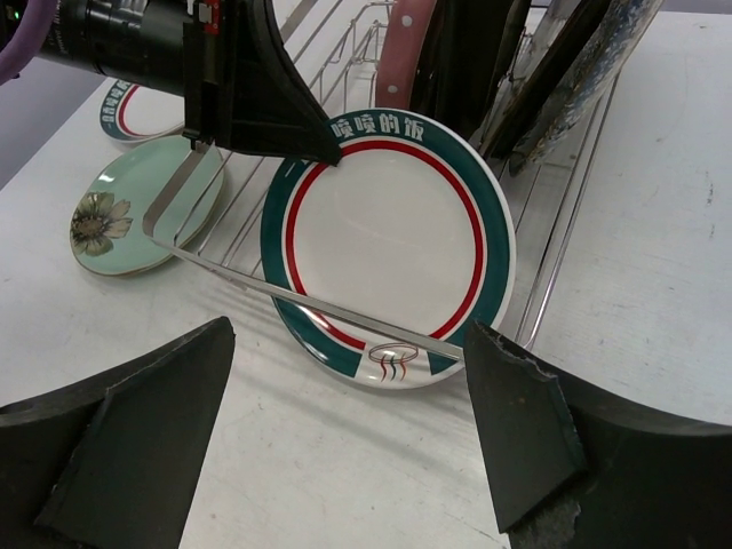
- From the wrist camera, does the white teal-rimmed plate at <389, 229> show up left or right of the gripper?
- For alignment with the white teal-rimmed plate at <389, 229>, the direction of travel is right.
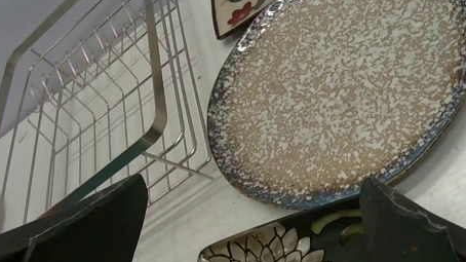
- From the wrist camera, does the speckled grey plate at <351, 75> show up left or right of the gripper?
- For alignment with the speckled grey plate at <351, 75>, the direction of travel is right.
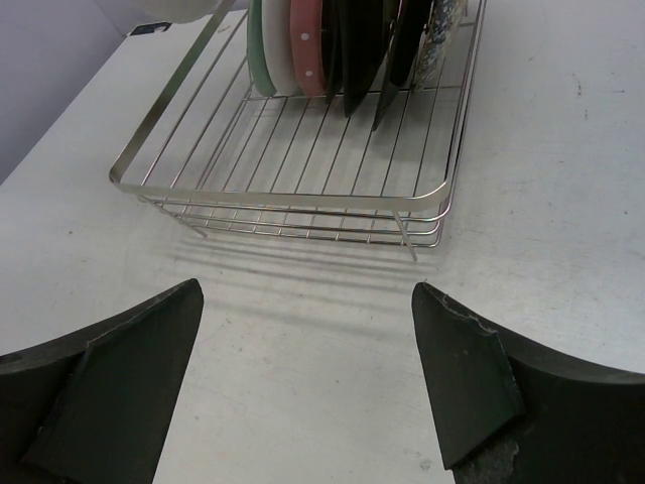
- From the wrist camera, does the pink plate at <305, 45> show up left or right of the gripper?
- For alignment with the pink plate at <305, 45>, the direction of travel is left.
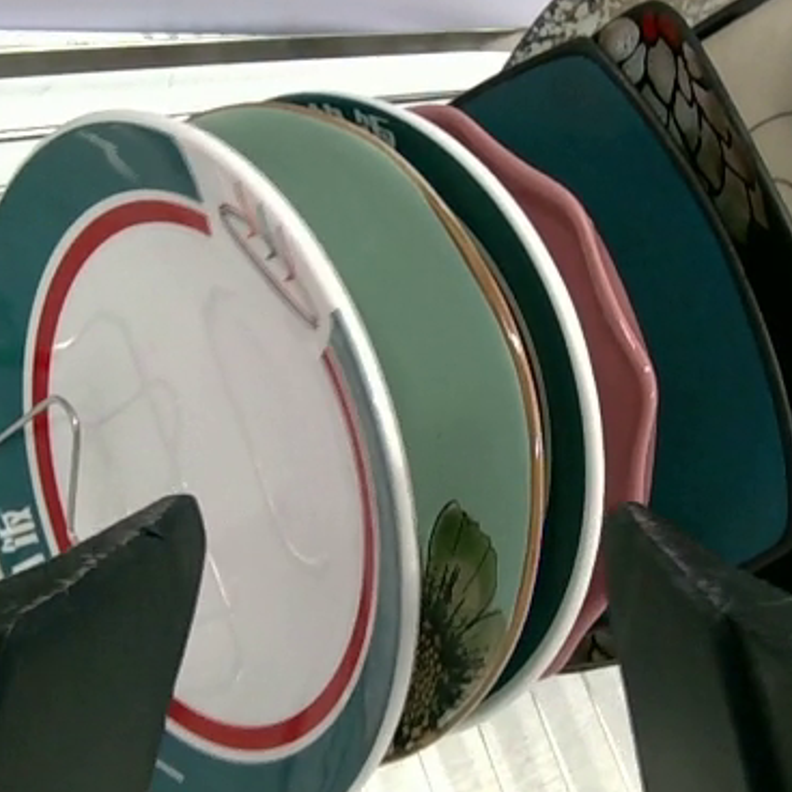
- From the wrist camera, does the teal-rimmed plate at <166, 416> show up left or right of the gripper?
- For alignment with the teal-rimmed plate at <166, 416>, the direction of travel is left.
